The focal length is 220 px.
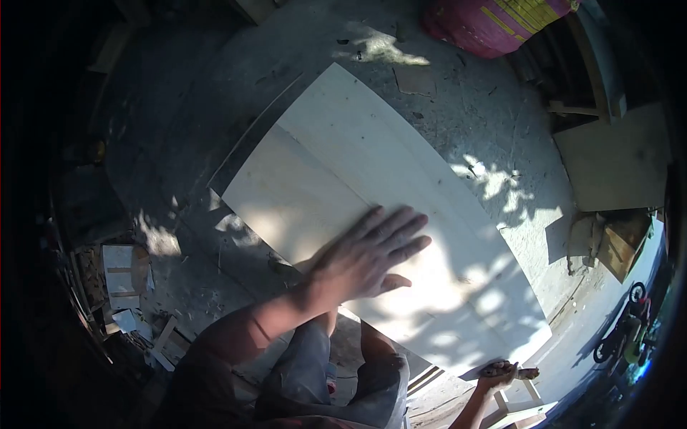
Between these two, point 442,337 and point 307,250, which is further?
point 442,337

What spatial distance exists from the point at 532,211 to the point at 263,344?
1327mm

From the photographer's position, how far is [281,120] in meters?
0.308

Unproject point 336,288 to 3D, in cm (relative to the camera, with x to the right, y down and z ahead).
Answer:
(-1.4, 10.8, 30.5)

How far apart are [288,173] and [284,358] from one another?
0.453m

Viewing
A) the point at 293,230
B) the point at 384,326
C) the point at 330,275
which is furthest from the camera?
the point at 384,326

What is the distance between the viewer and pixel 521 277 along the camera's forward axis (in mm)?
344

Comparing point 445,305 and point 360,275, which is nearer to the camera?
point 360,275

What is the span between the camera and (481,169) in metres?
0.867

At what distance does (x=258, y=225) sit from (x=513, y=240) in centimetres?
122.0

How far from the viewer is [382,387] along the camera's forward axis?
0.530 m

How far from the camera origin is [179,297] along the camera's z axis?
3.751 feet

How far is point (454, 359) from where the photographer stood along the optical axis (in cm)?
40.4

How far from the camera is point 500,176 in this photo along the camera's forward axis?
0.873m

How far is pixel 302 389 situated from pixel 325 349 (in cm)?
15.5

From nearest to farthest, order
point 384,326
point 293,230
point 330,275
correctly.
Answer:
point 330,275
point 293,230
point 384,326

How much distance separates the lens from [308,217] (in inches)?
13.33

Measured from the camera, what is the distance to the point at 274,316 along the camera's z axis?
28.9 centimetres

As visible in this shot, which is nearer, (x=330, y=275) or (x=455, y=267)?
(x=330, y=275)

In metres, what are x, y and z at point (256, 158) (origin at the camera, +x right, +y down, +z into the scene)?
(-0.143, -0.086, 0.320)

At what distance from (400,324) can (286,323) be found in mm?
221

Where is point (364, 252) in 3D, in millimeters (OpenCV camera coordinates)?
(26, 57, 316)

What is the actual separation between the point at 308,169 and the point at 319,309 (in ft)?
0.685
